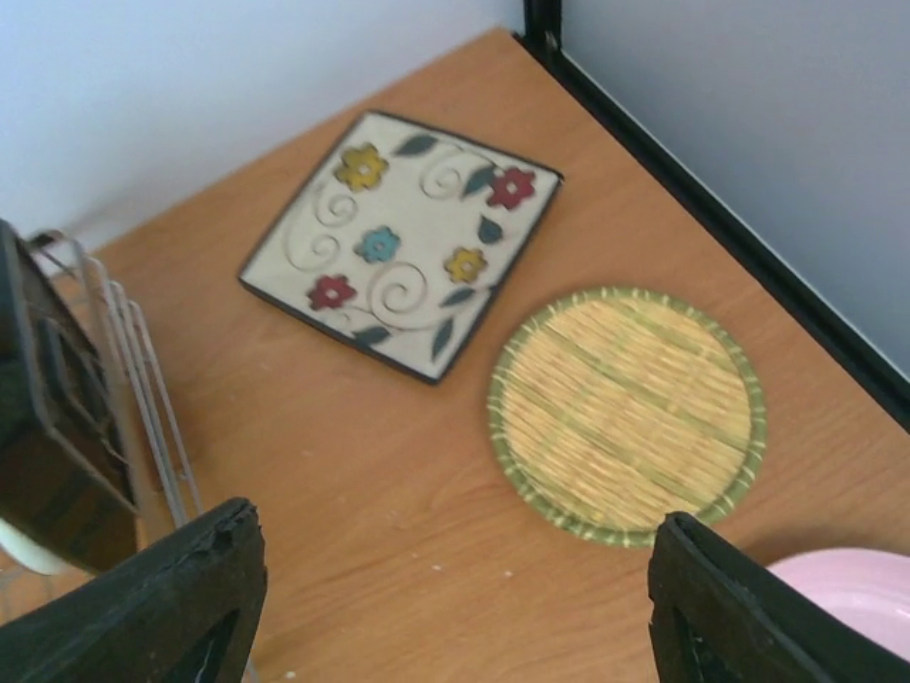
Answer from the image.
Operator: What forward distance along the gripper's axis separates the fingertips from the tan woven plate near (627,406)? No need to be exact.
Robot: The axial distance from the jaws to the tan woven plate near (627,406) is 25cm.
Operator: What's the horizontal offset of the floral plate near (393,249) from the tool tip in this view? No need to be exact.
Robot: The side offset from the fingertips to the floral plate near (393,249) works out to 6cm left.
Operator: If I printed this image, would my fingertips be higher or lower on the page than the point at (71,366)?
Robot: In the image, the fingertips appear lower than the point at (71,366).
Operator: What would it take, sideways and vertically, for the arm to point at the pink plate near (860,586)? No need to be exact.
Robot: The horizontal and vertical correction to target the pink plate near (860,586) is 22cm right and 19cm down.
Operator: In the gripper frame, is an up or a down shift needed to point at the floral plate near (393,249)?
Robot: In gripper coordinates, pointing straight at the floral plate near (393,249) requires the gripper to move down.
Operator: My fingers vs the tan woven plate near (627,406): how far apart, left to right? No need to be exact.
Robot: The left/right gap between the gripper fingers and the tan woven plate near (627,406) measures 11cm right.
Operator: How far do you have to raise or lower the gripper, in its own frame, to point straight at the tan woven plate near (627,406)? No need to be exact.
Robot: For the arm to point straight at the tan woven plate near (627,406), its up/down shift in gripper coordinates is 15cm down.
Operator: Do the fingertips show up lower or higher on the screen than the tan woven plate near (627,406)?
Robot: In the photo, the fingertips appear lower than the tan woven plate near (627,406).
